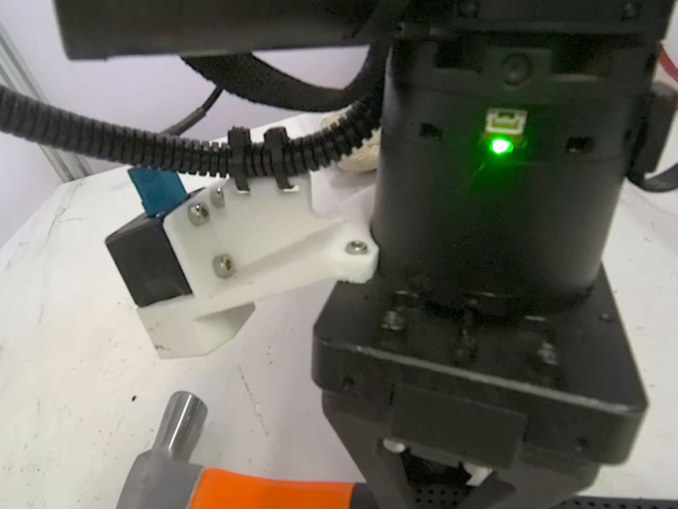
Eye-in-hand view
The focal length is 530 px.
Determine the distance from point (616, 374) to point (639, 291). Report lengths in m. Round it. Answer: 0.17m
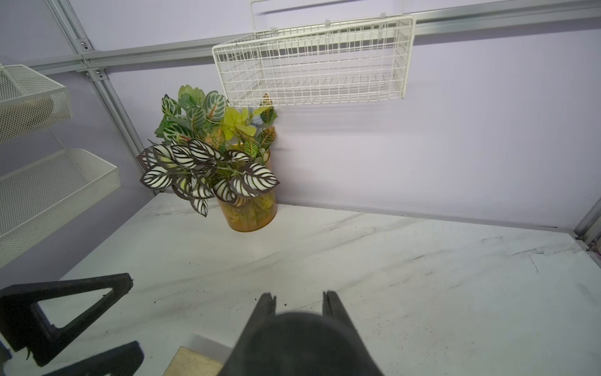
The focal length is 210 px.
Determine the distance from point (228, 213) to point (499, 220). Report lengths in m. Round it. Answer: 0.67m
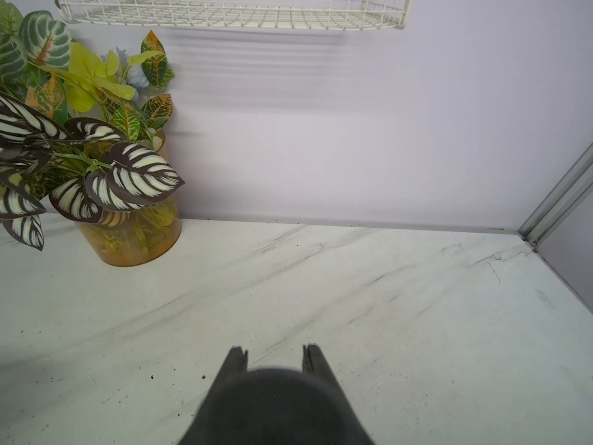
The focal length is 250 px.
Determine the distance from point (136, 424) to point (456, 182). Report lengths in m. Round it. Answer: 0.59m
